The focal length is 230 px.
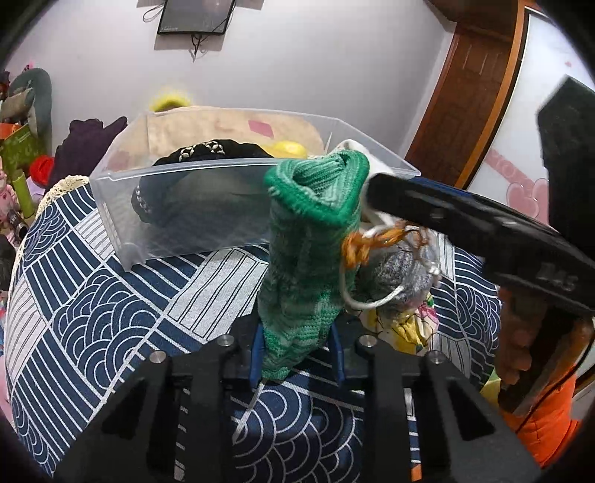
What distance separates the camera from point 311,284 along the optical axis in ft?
0.28

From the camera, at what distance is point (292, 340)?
9.0cm

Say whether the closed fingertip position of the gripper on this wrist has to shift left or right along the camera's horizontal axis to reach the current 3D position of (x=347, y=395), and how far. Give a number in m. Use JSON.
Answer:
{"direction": "right", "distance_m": 0.029}

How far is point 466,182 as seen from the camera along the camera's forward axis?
1.04 metres

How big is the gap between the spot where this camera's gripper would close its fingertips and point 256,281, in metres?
0.04

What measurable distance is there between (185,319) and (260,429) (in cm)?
7.9

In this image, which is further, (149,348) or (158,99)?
(158,99)

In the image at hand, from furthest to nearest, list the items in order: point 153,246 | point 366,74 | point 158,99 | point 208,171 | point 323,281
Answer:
point 366,74, point 158,99, point 153,246, point 208,171, point 323,281

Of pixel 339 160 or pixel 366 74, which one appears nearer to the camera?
pixel 339 160

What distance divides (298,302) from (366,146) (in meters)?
0.23

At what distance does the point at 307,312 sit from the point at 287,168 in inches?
2.18

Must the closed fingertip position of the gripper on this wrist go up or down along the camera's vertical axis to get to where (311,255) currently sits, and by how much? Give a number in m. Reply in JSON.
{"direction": "up", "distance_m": 0.030}

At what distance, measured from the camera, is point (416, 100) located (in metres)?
1.72

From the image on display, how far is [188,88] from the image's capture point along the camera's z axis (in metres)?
1.05

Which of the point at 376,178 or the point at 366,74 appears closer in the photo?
the point at 376,178

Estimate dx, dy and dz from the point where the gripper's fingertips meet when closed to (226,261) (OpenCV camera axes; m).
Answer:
(-0.052, -0.020, 0.031)

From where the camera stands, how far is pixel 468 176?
1012 millimetres

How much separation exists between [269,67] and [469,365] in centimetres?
162.1

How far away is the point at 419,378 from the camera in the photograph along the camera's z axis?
63mm

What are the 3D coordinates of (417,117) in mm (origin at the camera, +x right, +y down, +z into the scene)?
(1210, -1245, 1851)

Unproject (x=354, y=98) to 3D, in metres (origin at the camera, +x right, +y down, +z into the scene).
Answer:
(0.448, -1.134, 1.537)

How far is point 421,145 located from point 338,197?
2.37 m

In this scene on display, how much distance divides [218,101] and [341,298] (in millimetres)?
1526

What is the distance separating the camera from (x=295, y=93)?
1.36 meters

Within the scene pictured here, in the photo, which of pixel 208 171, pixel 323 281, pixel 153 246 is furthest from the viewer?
pixel 153 246

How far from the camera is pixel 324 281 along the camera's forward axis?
0.09m

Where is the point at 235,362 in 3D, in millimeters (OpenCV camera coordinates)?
(-22, 44, 71)
